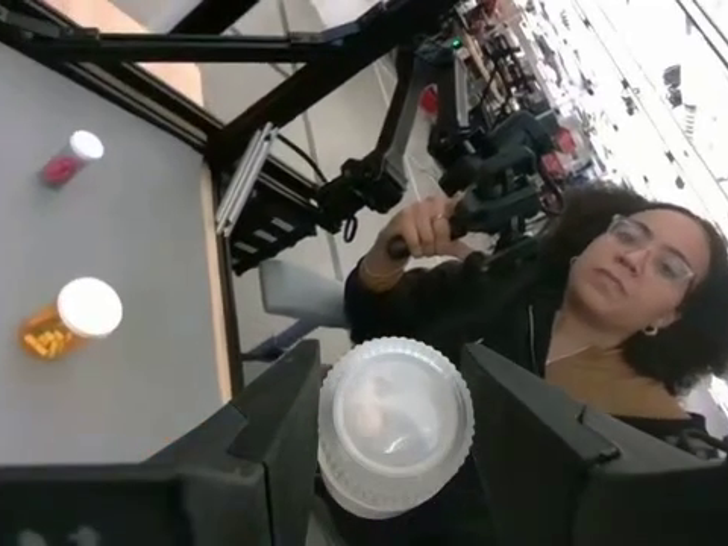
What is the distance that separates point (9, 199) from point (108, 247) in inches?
3.44

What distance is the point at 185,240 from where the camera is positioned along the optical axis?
538 mm

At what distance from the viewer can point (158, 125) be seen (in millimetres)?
573

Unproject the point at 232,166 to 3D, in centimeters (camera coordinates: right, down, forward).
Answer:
(-17.1, -13.9, 63.4)

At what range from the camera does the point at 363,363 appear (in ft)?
0.34

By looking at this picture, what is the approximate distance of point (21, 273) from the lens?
0.37 meters

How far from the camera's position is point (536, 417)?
0.07 meters

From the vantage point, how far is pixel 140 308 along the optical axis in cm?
45.0

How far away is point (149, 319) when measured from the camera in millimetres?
454

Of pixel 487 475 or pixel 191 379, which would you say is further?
pixel 191 379

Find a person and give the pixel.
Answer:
[572,328]

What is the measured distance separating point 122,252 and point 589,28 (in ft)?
15.62

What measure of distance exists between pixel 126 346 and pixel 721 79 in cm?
466.5

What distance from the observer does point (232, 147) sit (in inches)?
24.92

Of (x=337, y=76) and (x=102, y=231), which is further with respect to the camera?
(x=337, y=76)

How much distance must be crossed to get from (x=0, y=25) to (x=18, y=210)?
0.596ft

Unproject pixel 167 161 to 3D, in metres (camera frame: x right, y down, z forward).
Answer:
(-0.228, -0.129, 0.562)

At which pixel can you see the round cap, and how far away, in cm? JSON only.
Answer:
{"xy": [331, 433], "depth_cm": 10.0}

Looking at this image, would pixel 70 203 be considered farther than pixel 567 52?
No

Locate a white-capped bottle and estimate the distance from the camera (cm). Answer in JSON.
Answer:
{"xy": [393, 428], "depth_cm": 10.0}
